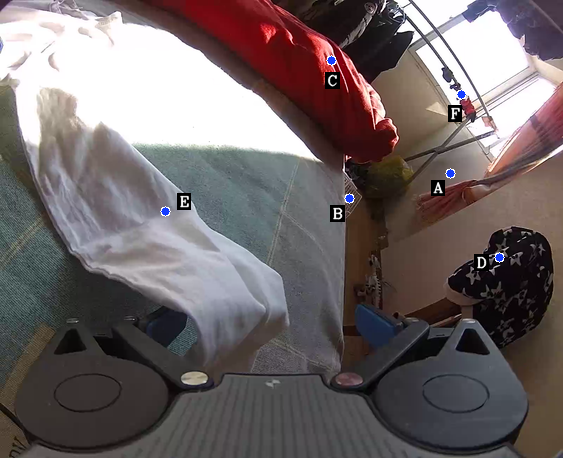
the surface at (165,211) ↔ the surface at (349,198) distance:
903 mm.
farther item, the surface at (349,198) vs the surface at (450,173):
The surface at (450,173).
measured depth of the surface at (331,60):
485 mm.
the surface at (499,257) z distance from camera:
545 mm.
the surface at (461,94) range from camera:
1460 mm.
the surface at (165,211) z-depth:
197 mm.
